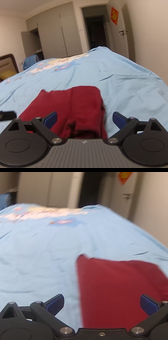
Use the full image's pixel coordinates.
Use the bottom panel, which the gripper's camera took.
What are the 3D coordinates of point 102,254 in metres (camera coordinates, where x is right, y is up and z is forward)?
(0.064, 0.005, 0.414)

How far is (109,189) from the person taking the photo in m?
3.52

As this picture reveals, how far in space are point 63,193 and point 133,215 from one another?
1.65 meters

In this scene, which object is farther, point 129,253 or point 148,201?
point 148,201

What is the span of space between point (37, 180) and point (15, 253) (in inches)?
107.50

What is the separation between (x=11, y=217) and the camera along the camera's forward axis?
0.94m

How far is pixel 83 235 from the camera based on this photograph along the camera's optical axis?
1.828 feet

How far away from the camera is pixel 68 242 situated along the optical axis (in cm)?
48.4

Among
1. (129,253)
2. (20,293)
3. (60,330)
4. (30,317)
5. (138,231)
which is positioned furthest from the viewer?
(138,231)

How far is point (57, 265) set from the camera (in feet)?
1.10

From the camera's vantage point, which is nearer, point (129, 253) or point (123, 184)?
point (129, 253)

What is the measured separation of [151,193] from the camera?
1789 millimetres

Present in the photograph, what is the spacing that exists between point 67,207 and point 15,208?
5.214 feet

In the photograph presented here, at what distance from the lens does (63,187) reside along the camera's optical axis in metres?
2.47

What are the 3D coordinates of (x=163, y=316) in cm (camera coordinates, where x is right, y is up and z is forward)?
(5.3, -4.0, 6.3)

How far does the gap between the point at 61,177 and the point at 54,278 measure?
2805 millimetres

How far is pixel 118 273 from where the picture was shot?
0.915 ft
